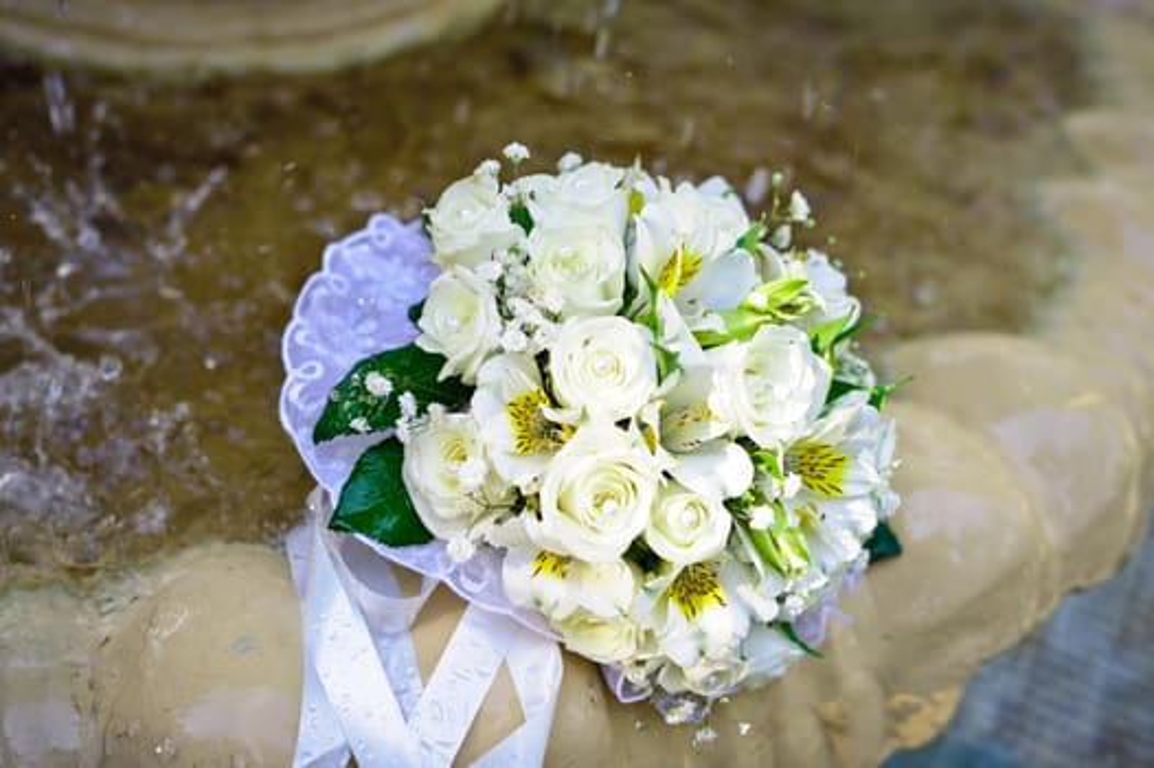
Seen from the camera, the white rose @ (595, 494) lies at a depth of 74.5 centimeters.
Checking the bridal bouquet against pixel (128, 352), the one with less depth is the bridal bouquet.
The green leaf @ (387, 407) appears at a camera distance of 79.7 centimeters.
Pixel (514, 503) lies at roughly 77.4 centimeters from the camera.
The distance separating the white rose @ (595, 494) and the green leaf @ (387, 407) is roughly 10.2 centimeters.
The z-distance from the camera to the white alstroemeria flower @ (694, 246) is 80.5 centimeters.
